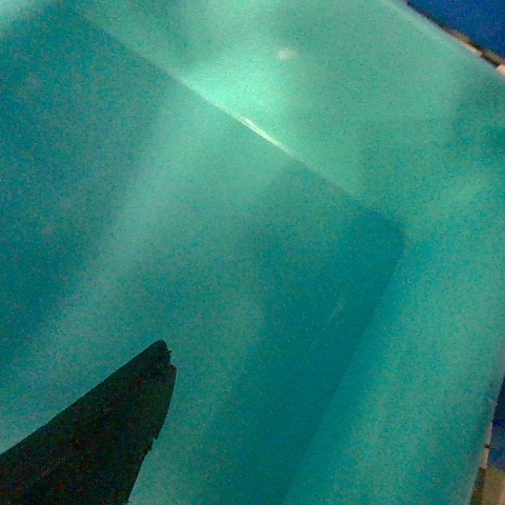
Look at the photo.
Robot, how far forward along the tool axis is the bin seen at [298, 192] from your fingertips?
0.133m
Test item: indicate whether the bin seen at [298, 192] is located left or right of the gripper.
left
